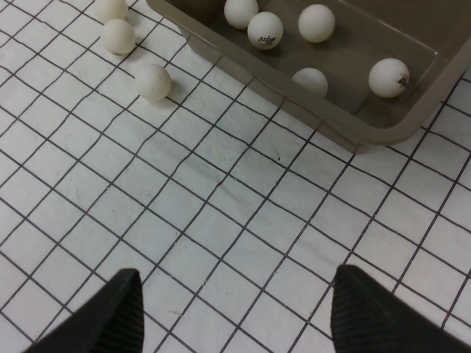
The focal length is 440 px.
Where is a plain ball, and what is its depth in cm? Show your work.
Location: (317, 18)
Edges: (298, 23), (335, 23)
Apparent span = 335 - 298 = 37 px
Actual span: about 4.1 cm
Distance = focal length * actual span / apparent span = 440 * 4.1 / 37 = 48.8 cm
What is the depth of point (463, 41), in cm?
45.6
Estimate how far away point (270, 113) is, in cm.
48.9
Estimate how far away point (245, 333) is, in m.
0.399
